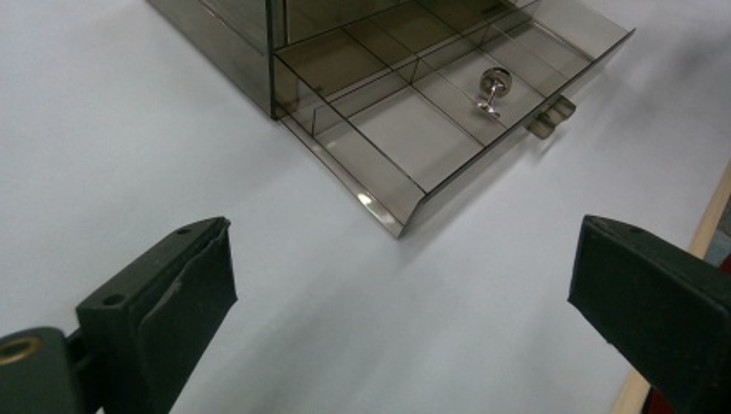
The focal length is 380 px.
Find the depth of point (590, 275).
0.081 metres.
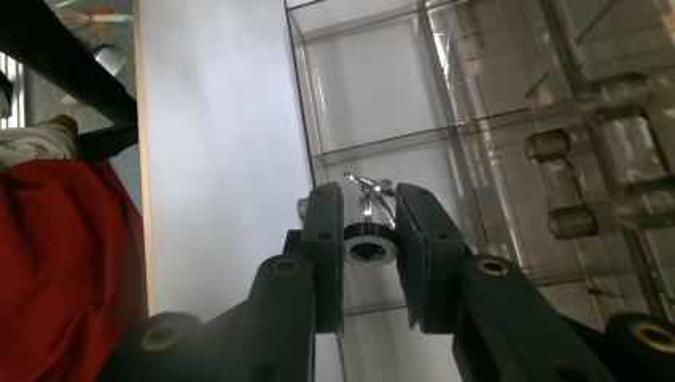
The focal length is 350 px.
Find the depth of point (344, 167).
0.174 metres.
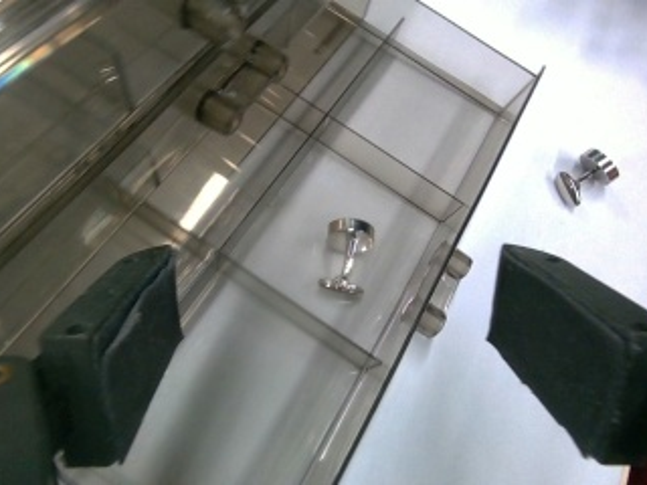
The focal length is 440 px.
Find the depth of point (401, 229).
0.184 metres.
